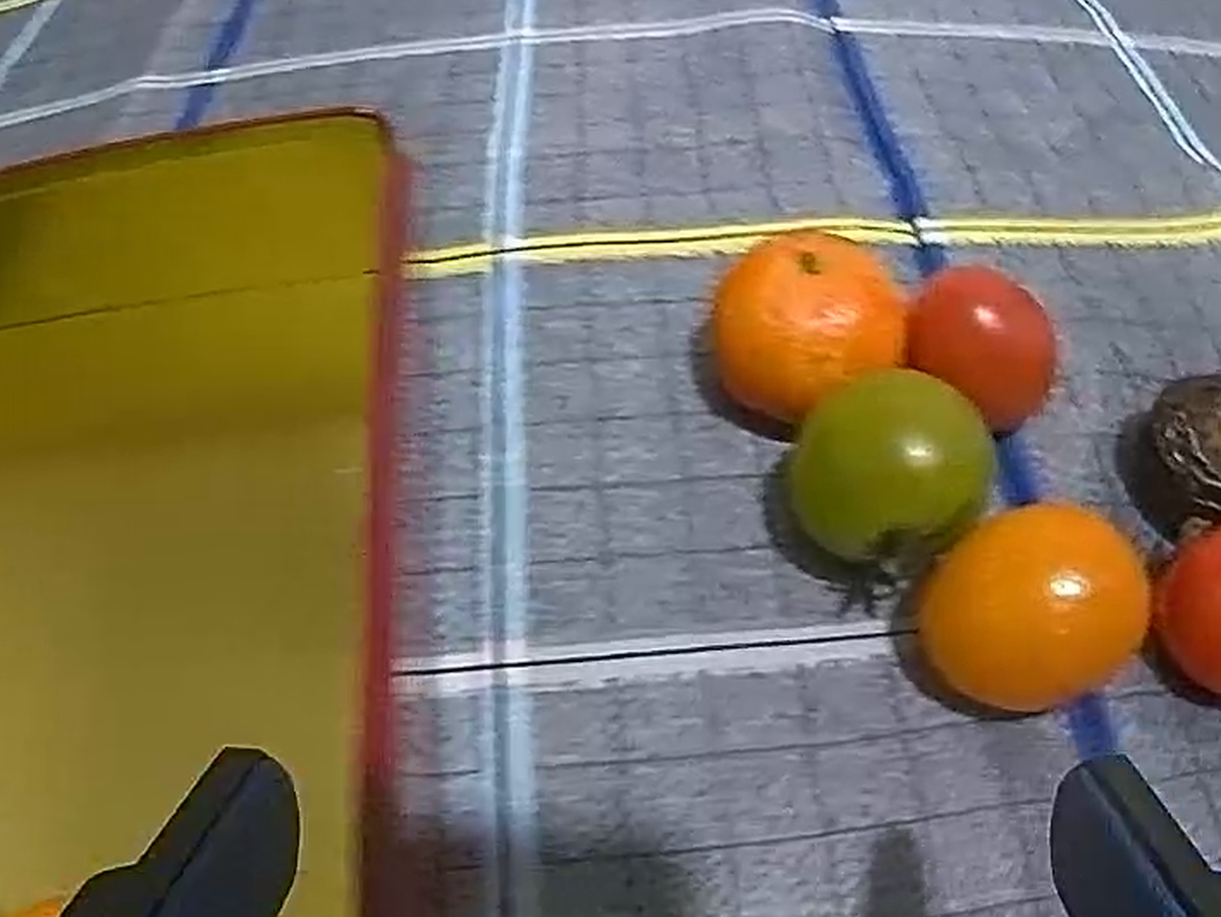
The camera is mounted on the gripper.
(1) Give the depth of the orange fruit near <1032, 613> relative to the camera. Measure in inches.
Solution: Depth: 6.3 in.
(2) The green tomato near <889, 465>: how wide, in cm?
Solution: Probably around 3.7 cm.
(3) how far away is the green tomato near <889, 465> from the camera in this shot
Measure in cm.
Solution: 17.4 cm from the camera.
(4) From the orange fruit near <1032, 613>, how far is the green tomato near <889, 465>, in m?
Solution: I'd say 0.035 m.
